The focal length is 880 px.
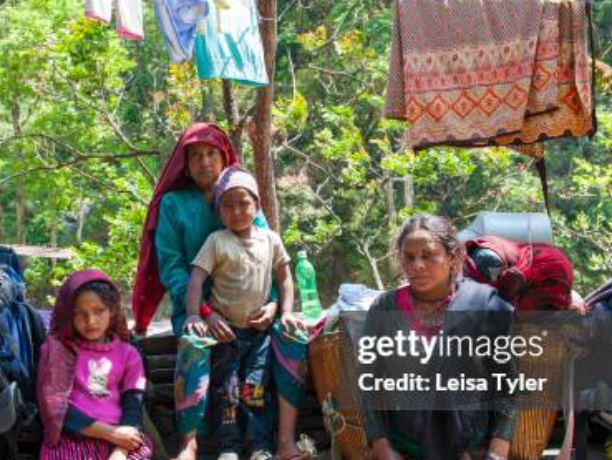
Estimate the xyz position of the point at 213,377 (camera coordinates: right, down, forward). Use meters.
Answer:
(-0.36, 0.57, 3.36)

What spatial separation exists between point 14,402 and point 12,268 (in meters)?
0.78

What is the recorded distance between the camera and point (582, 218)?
1269 centimetres

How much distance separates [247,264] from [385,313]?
65cm

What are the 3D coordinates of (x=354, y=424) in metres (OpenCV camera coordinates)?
(0.17, 0.70, 3.17)

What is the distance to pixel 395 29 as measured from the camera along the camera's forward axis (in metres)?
4.38

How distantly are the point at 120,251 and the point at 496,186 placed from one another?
9.89 m

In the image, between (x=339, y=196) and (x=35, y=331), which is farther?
(x=339, y=196)

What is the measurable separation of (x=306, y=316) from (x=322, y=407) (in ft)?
1.38

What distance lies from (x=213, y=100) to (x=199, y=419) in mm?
13245

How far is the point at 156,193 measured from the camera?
3.75m

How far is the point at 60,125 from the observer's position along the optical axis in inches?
577

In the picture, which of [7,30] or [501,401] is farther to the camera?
[7,30]

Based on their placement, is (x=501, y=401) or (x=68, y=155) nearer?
(x=501, y=401)

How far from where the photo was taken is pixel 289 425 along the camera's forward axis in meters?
3.35

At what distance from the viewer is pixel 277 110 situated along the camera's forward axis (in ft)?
44.1

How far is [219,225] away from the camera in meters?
3.68

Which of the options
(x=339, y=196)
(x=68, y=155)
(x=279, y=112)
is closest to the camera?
(x=279, y=112)

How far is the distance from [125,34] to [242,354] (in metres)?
2.31

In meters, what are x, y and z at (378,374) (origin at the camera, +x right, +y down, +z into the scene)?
(0.25, 0.49, 3.00)

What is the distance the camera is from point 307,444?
3.50 m

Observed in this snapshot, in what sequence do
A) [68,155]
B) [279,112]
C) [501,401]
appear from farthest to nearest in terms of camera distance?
[68,155] > [279,112] > [501,401]

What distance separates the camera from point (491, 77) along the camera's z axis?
4.36 m
